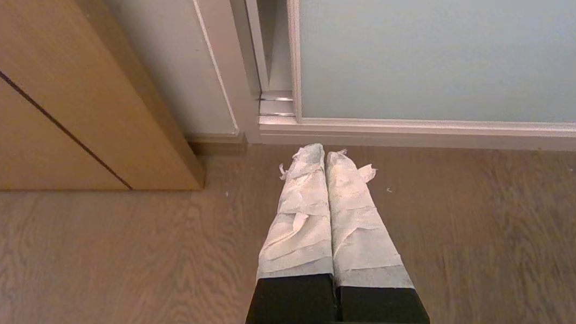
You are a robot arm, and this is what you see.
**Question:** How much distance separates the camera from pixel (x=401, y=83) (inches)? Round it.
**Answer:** It's 25 in away.

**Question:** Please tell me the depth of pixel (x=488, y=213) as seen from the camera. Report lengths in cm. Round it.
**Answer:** About 72 cm from the camera.

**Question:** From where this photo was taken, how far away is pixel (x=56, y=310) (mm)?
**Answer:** The camera is 671 mm from pixel (x=56, y=310).

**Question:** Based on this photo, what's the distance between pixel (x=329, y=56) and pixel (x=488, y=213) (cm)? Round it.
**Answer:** Just about 47 cm.

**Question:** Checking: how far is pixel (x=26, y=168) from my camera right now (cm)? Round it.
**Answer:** Around 67 cm.

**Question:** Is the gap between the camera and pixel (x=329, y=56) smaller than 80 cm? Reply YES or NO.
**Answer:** YES

